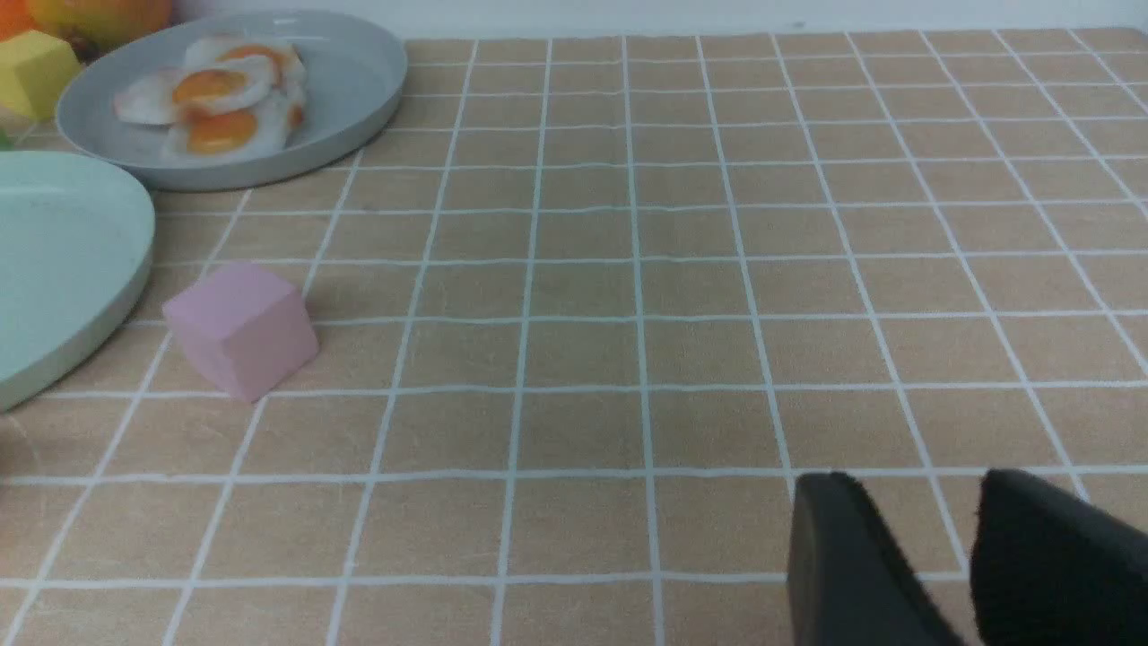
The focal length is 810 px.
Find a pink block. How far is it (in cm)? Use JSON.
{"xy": [240, 327], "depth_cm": 29.3}
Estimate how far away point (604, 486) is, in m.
0.279
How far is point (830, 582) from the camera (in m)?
0.088
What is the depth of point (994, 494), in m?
0.105
